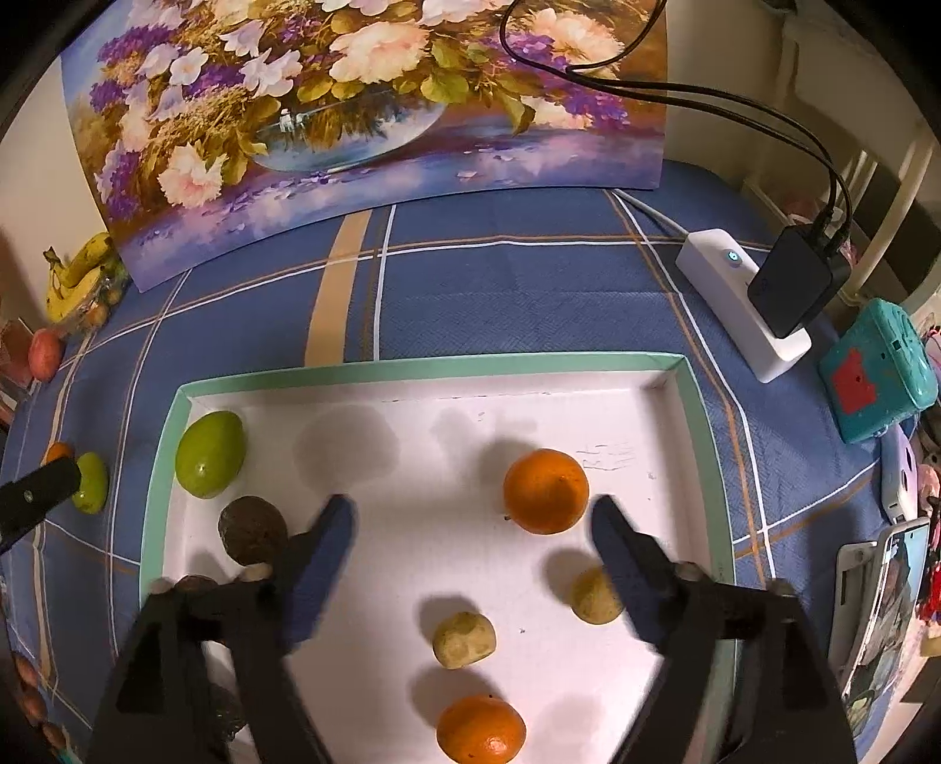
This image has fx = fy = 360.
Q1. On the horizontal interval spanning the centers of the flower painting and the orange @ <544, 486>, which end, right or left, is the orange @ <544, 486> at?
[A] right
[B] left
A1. [A] right

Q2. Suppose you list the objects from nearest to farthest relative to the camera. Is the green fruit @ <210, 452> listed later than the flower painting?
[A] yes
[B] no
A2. [B] no

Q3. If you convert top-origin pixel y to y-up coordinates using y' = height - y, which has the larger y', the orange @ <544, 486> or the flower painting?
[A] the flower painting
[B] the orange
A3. [A] the flower painting

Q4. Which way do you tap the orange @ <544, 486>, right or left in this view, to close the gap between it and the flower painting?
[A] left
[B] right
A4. [A] left

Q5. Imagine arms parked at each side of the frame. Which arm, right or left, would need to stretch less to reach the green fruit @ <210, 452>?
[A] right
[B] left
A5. [B] left

